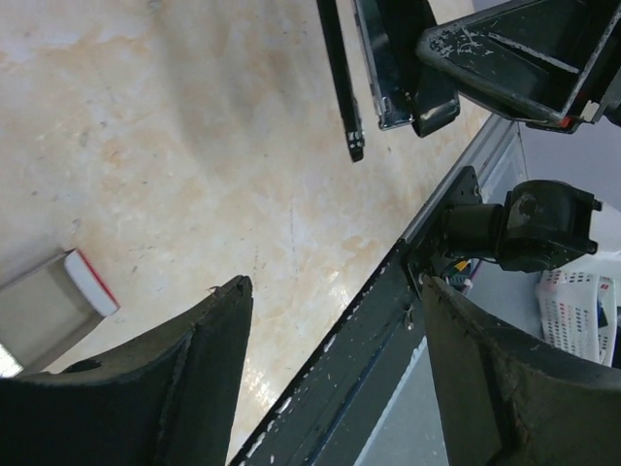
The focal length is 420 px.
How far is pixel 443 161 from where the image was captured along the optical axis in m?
0.500

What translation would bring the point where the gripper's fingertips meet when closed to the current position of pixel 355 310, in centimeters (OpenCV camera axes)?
(3.2, 5.1, 23.3)

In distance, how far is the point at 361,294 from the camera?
0.393 meters

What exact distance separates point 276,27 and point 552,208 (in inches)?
11.68

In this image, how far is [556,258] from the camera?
38.5 centimetres

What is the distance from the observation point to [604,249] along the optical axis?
0.370m

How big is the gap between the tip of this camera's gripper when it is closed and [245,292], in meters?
0.033

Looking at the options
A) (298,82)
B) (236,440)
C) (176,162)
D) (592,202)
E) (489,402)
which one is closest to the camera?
(489,402)

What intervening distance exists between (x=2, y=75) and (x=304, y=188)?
0.194 meters

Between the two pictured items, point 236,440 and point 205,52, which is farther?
point 236,440

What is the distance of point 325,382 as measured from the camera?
356 mm

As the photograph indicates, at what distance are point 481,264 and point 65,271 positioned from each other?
0.530 metres

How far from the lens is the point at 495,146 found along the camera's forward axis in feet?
2.011

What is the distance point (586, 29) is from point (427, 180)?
0.916ft

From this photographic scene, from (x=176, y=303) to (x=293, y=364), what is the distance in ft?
0.386

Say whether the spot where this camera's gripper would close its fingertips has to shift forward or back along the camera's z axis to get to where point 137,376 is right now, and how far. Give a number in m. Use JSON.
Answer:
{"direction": "back", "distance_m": 0.082}

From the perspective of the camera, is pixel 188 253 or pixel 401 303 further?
pixel 401 303

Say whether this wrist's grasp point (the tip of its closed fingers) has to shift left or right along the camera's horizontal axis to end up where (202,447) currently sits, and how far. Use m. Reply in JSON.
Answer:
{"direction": "left", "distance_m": 0.034}

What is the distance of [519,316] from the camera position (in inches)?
28.75

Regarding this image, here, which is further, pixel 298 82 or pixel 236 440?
pixel 298 82

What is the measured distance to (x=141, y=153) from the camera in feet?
0.777

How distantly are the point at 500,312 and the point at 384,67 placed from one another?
1.829 feet

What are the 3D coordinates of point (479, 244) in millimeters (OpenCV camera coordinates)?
(185, 12, 445)

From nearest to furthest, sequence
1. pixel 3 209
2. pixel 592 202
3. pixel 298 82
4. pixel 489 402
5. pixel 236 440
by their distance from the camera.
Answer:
1. pixel 489 402
2. pixel 3 209
3. pixel 236 440
4. pixel 298 82
5. pixel 592 202

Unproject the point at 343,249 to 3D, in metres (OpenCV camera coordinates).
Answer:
(0.029, 0.015, 0.369)

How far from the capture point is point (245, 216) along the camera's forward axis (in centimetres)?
29.1

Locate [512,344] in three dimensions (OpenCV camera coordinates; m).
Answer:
(0.042, 0.023, 0.085)
